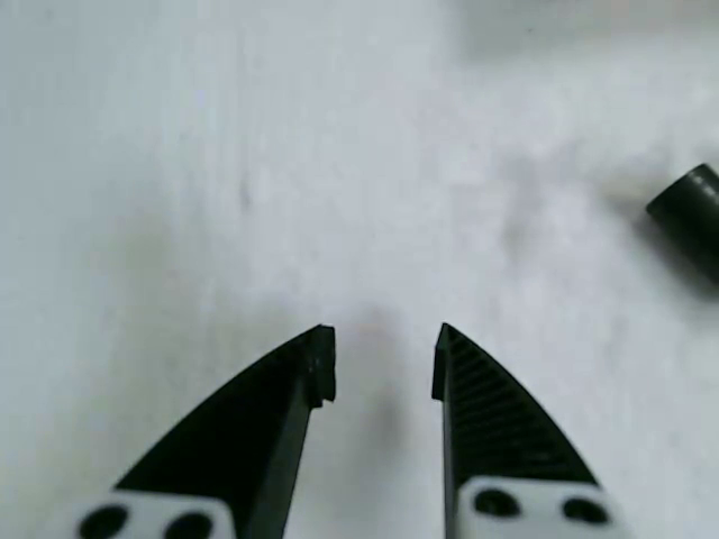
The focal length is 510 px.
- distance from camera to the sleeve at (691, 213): 12.6 centimeters
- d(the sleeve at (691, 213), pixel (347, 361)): 10.0 centimeters
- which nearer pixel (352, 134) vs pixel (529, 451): pixel (529, 451)
